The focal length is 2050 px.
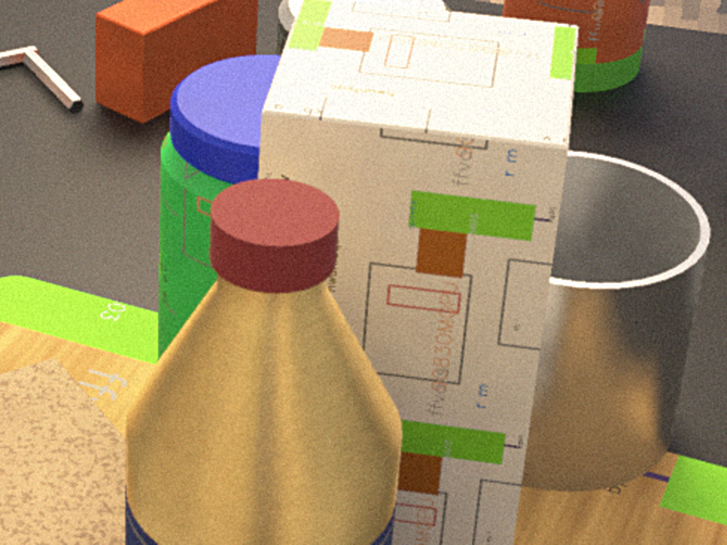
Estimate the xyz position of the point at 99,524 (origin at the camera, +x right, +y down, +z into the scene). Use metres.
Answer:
(-0.082, 0.078, 0.630)

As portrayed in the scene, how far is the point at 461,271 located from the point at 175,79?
41.9 cm

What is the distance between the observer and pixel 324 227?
47.1 cm

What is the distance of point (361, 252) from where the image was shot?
0.533 metres

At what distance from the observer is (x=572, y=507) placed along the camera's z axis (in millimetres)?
714

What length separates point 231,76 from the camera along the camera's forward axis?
0.659 meters

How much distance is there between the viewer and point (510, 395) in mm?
552

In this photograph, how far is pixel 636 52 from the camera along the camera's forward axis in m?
0.981

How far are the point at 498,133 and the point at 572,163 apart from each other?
24.0cm

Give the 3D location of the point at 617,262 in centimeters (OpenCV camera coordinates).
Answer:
(9.4, -0.4, 76.4)

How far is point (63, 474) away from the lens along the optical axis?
649 millimetres

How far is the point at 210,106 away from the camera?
64.2cm

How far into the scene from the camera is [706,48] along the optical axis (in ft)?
3.351

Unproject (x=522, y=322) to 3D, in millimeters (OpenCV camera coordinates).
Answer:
(42, 13, 539)
